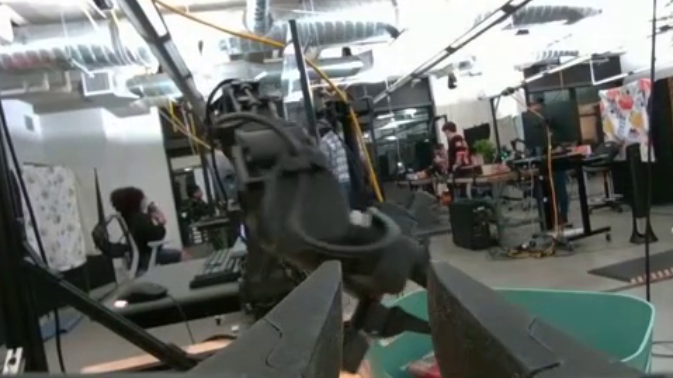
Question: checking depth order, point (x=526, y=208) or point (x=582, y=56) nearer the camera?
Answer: point (x=526, y=208)

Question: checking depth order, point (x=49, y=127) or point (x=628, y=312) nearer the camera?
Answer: point (x=628, y=312)

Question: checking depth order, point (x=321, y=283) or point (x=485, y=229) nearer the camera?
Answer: point (x=321, y=283)

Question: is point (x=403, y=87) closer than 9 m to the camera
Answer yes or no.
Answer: yes

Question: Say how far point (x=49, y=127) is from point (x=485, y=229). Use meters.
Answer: 4.56 m

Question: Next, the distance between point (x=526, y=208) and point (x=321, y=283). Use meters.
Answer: 4.47 m

